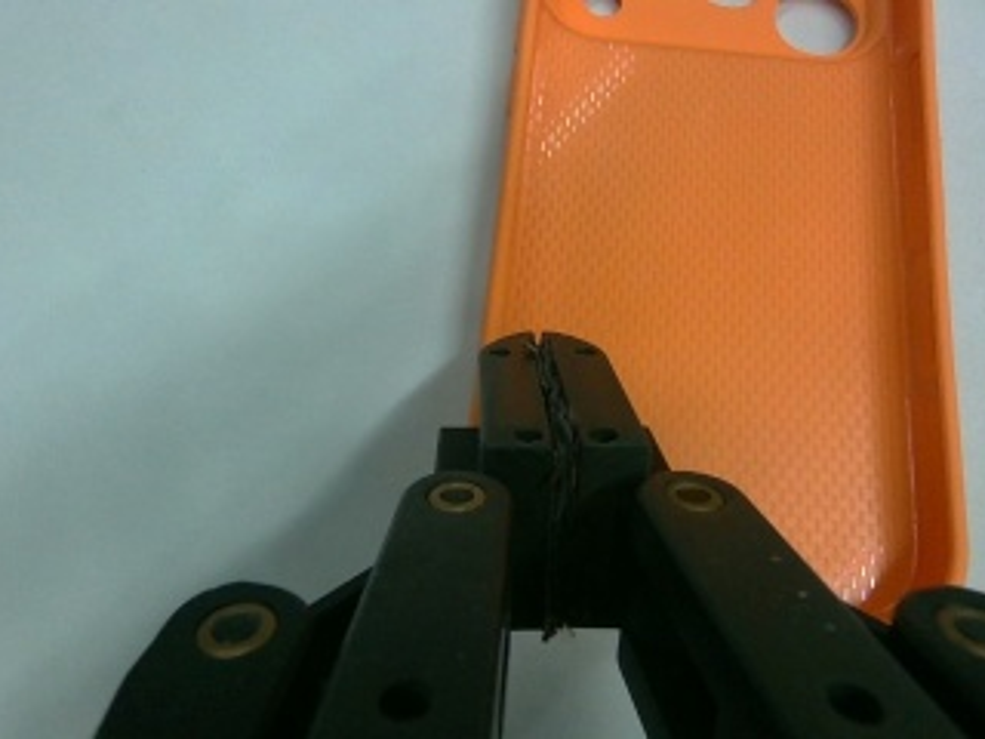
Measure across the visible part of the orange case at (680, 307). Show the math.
Real span ≈ 8.2 cm
Edge pixels: (487, 307), (946, 307)
Apparent span = 946 − 487 = 459 px
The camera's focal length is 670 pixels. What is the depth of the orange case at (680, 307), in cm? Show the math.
Distance from the camera = focal length × real span / apparent span = 670 × 8.2 / 459 = 12.0 cm
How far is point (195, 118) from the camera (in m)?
0.133
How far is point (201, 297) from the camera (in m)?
0.122
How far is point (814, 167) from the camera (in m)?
0.128
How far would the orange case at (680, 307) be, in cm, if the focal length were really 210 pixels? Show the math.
Distance from the camera = focal length × real span / apparent span = 210 × 8.2 / 459 = 3.8 cm
